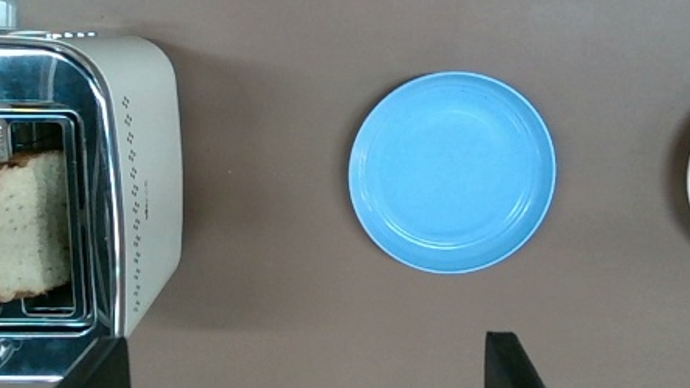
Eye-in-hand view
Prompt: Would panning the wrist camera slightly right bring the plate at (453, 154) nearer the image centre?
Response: yes

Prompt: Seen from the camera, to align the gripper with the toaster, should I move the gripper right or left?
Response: left

